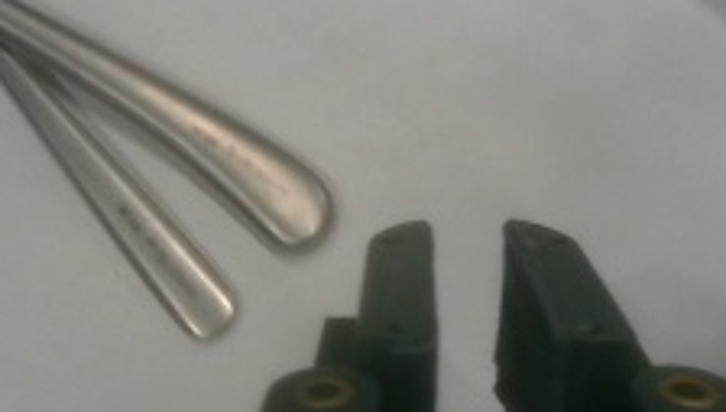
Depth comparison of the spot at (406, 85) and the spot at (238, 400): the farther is the spot at (406, 85).
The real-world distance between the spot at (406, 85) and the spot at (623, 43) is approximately 0.054 metres.
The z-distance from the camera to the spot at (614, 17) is 0.174 metres.
